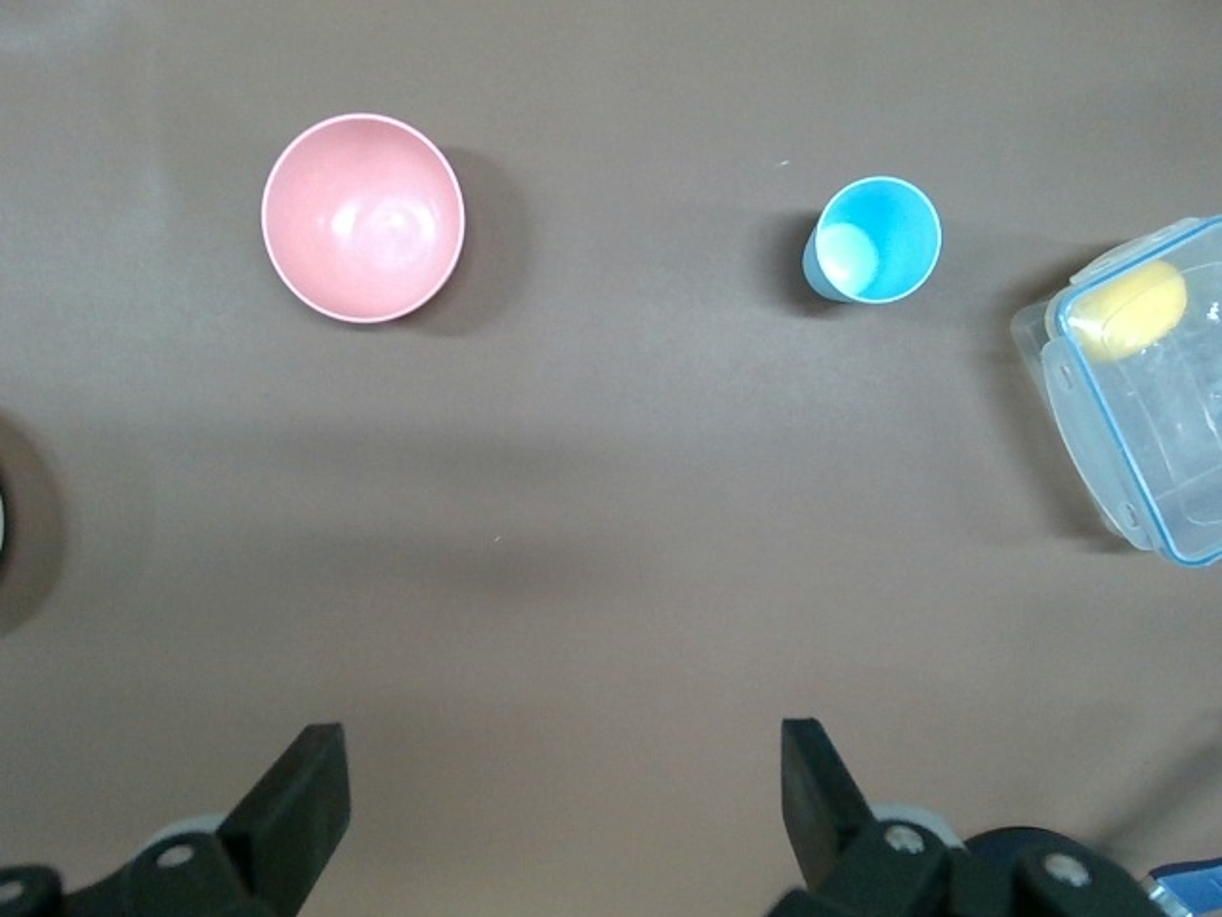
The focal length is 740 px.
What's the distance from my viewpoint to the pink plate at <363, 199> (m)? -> 0.529m
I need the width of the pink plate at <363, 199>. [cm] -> 13.4cm
